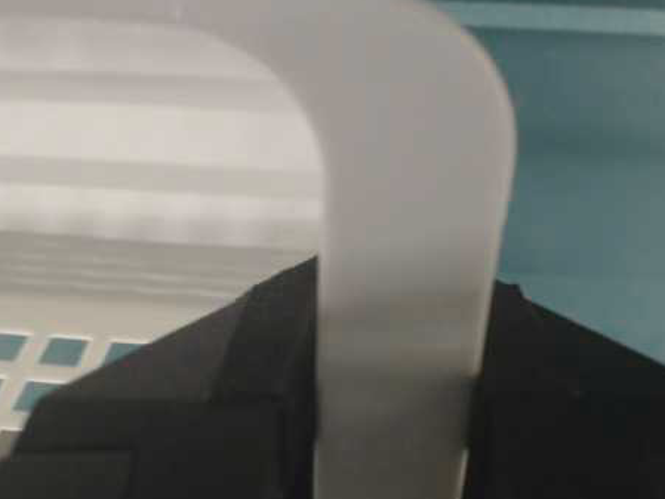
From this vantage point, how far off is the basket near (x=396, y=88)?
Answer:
Looks like 94 millimetres.
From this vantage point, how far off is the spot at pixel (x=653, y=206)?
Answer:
Looks like 518 millimetres.
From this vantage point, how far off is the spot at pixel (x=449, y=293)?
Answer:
Looks like 106 millimetres.
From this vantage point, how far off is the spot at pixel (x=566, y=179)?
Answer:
Looks like 515 millimetres.
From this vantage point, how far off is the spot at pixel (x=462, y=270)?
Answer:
Looks like 104 millimetres.
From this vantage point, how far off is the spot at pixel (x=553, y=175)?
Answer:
Looks like 515 millimetres.
